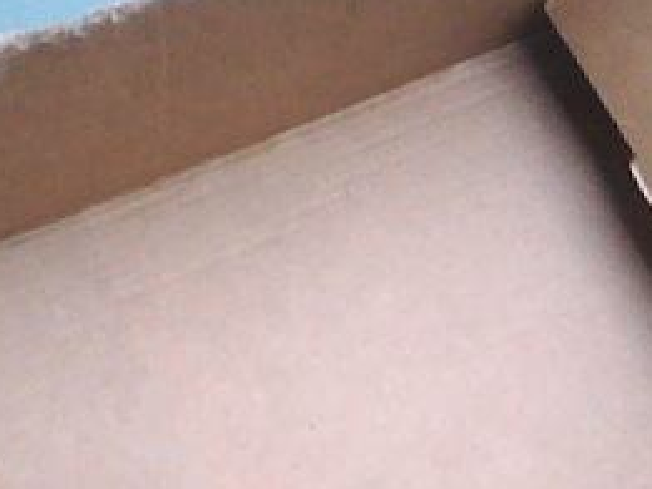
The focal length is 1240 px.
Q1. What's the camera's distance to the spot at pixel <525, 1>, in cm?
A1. 38.1 cm.

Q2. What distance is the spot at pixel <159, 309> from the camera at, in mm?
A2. 359 mm.

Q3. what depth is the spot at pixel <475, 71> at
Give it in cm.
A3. 40.6 cm.

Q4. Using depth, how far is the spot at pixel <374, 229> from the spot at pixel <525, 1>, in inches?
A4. 3.2 in.

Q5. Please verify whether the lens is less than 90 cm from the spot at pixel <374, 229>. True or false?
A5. True.

